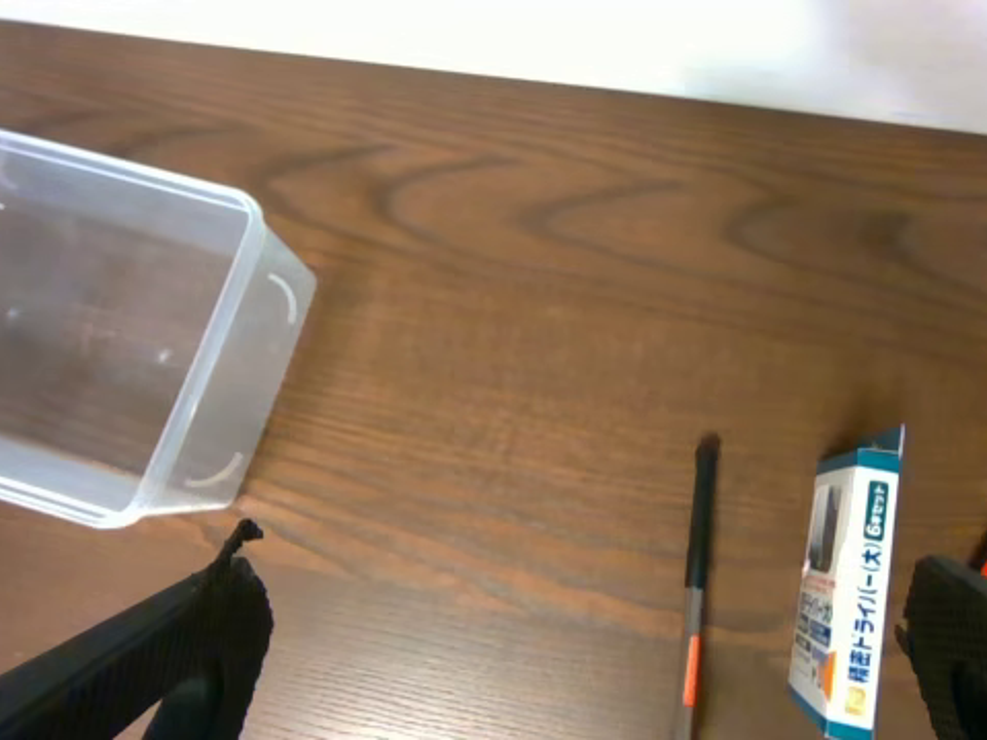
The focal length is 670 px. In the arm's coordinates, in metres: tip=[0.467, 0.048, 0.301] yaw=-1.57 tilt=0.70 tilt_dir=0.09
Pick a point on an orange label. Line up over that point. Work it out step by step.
Orange label: at (693, 648)
Going straight down, the gripper lands at: (618, 567)
Gap right in the image ≈ 0.042 m
Gap up in the image ≈ -0.043 m
Image right, in the arm's axes = (cos(yaw), sin(yaw)) = (cos(-1.57), sin(-1.57)) = (0.001, -1.000)
Image up, in the arm's axes = (-sin(yaw), cos(yaw)) = (1.000, 0.001)
Move = gap right × image right + gap up × image up = 0.042 × (0.001, -1.000) + (-0.043) × (1.000, 0.001) = (-0.043, -0.042) m
New position = tip + move = (0.467, 0.048) + (-0.043, -0.042) = (0.424, 0.006) m
Length of the move = √((-0.043)² + (-0.042)²) = 0.060 m
Lined up before the move (within 0.02 m)? 0.060 ≥ 0.02, so no
